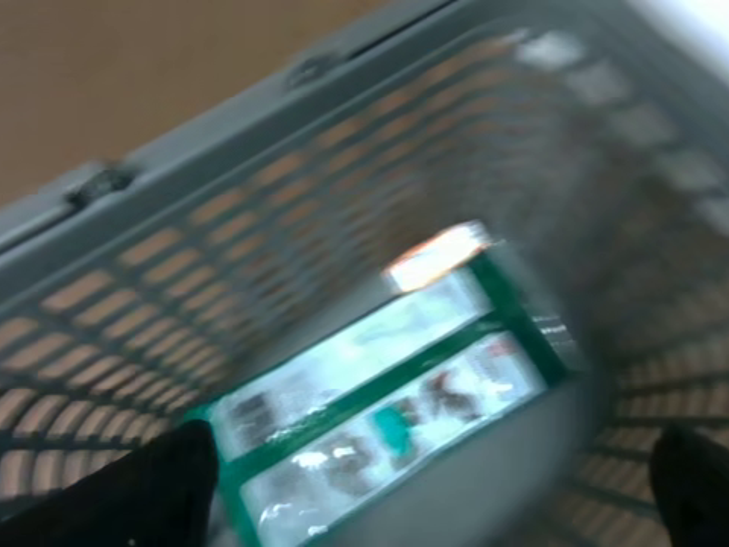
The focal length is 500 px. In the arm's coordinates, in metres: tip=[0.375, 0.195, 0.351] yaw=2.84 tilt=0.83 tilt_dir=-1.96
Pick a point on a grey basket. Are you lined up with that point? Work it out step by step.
Grey basket: pixel (580, 160)
Spot straight below the gripper: (388, 461)
Error right in the image ~ 0.113 m
Error up in the image ~ 0.181 m
Image right, in the arm's axes = (cos(yaw), sin(yaw)) = (cos(2.84), sin(2.84)) = (-0.955, 0.297)
Image up, in the arm's axes = (-sin(yaw), cos(yaw)) = (-0.297, -0.955)
Move = error right * image right + error up * image up = 0.113 * (-0.955, 0.297) + 0.181 * (-0.297, -0.955) = (-0.162, -0.139) m
Target = tip + move = (0.375, 0.195) + (-0.162, -0.139) = (0.213, 0.056) m
Length of the move = sqrt((-0.162)**2 + (-0.139)**2) = 0.213 m
Lined up (within 0.02 m)? 0.213 >= 0.02, so no
